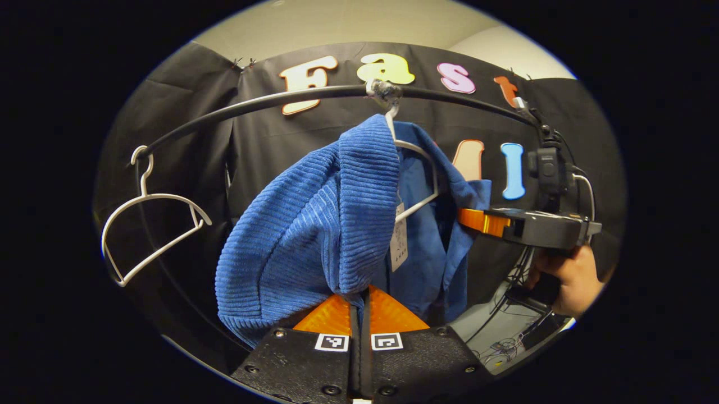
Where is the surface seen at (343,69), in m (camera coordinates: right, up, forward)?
(-0.065, 0.615, 0.516)

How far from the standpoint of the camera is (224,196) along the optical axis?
1.859ft

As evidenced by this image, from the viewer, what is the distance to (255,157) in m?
0.602

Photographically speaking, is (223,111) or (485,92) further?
(485,92)

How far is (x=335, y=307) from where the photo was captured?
0.098 meters

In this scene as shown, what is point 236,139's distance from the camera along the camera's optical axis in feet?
1.836

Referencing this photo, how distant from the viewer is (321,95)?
6.01 inches

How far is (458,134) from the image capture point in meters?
0.563

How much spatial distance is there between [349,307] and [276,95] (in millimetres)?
227

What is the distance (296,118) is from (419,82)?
20.30 inches

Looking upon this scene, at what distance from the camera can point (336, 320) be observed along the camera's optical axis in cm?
8.2

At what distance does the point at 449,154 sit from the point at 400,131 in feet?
1.599

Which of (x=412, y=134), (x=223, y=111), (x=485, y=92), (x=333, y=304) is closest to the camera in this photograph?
(x=333, y=304)

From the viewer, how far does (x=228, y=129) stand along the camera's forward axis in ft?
1.718

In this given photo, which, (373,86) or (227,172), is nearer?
(373,86)

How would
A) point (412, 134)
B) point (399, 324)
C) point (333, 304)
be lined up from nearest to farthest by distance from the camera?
1. point (399, 324)
2. point (333, 304)
3. point (412, 134)

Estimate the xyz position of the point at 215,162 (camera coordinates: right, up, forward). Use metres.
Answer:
(-0.538, 0.183, 0.491)

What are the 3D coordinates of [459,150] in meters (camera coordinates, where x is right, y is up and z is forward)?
(0.375, 0.237, 0.569)

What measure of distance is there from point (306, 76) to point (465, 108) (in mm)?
676

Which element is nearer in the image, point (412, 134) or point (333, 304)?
point (333, 304)

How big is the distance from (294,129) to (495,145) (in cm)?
83.8

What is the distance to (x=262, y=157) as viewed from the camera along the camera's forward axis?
1.997 feet

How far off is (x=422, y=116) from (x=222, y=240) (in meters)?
0.935
